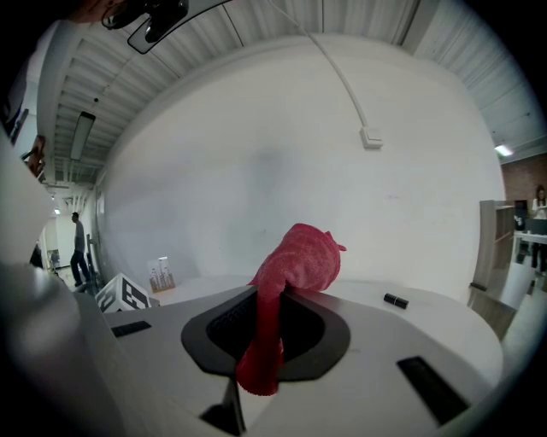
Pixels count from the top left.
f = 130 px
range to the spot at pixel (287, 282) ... 3.8 in
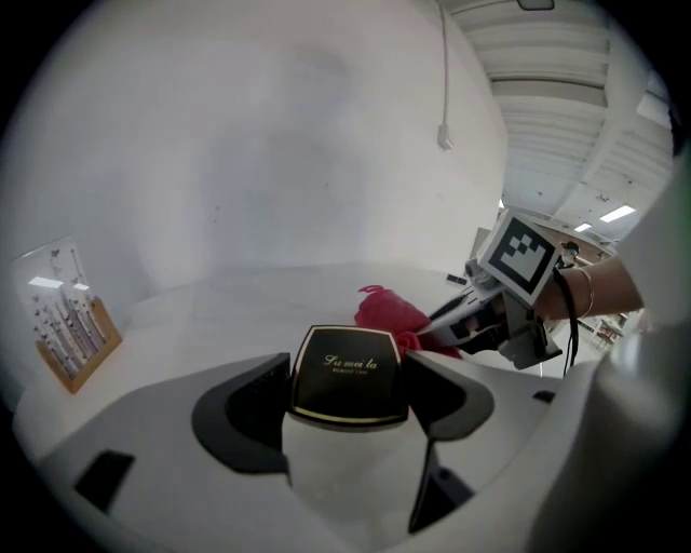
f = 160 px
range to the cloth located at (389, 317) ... 8.3 in
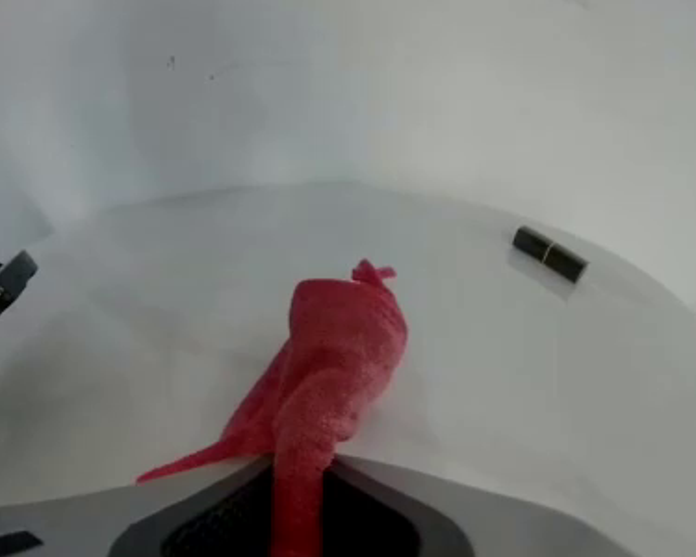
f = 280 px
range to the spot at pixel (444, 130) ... 15.5 in
